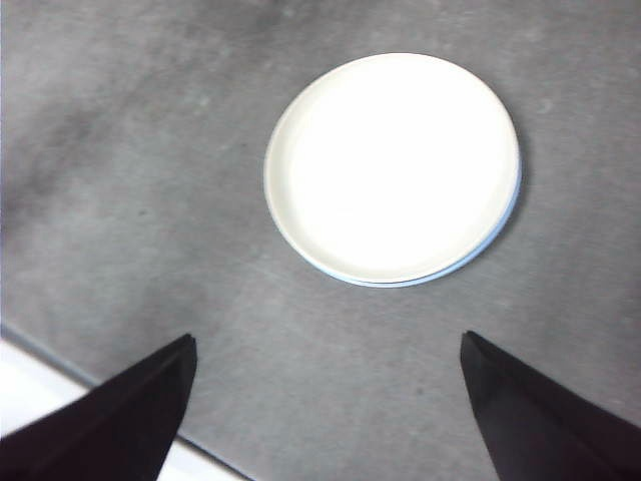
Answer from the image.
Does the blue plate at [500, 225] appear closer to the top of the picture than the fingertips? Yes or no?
Yes.
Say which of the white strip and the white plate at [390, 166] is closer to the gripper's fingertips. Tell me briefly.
That's the white plate.
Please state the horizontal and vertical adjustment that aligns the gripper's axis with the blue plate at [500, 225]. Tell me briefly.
Move the gripper 12.9cm to the right and 4.2cm down.
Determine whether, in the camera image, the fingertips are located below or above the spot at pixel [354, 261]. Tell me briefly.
In the camera image, the fingertips are below the spot at pixel [354, 261].
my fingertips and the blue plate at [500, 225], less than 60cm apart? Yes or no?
Yes
